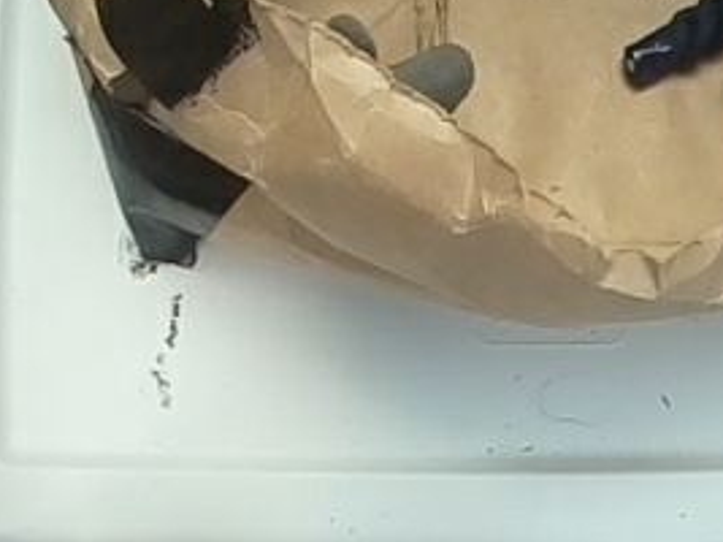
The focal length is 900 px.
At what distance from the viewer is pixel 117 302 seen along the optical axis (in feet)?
0.95

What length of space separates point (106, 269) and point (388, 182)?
152 mm

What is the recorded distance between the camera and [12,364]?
291mm

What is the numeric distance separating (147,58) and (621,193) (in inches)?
6.43

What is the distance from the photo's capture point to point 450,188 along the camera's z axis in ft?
0.54

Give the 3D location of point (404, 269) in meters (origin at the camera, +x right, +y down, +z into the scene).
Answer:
(0.009, 0.000, 0.186)

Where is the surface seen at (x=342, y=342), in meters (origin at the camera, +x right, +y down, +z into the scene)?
(-0.006, 0.022, 0.283)

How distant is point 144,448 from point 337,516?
65 millimetres

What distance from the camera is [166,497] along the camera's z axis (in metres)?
0.28

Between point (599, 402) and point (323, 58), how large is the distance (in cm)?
15.5

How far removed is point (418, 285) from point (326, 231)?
23mm

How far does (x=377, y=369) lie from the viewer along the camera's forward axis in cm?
28.0

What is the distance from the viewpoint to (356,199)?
176mm

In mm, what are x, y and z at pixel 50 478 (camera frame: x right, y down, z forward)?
(-99, 65, 284)

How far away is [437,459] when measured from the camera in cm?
27.5

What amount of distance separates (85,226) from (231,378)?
0.07 meters

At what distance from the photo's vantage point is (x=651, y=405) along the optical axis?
272mm

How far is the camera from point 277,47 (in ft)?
0.56
